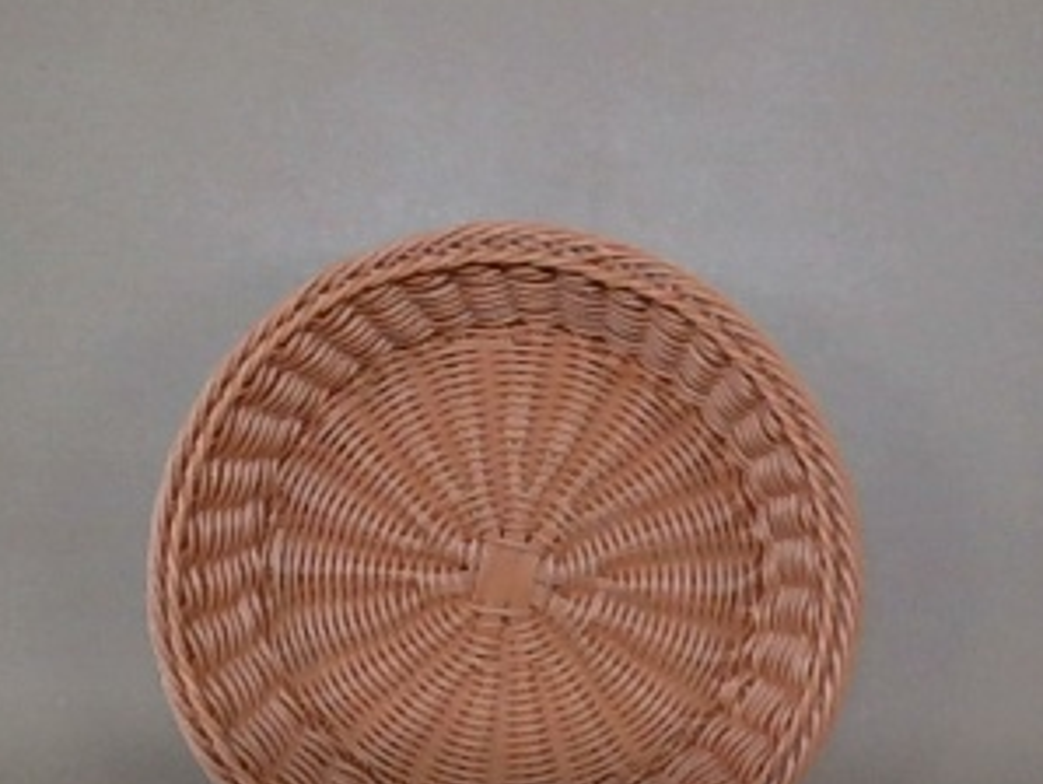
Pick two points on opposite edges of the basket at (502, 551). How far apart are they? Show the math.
Real size ≈ 28.9 cm
Edges: (152, 577), (855, 577)
Size in the image = 855 - 152 = 703 px
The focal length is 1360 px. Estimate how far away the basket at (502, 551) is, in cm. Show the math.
Distance from the camera = focal length · real size / size in the image = 1360 · 28.9 / 703 = 55.9 cm
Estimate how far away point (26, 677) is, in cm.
61.3
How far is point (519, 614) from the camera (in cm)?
60.2
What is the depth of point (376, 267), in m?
0.549
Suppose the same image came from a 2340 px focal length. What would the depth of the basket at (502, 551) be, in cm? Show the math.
Distance from the camera = focal length · real size / size in the image = 2340 · 28.9 / 703 = 96.2 cm
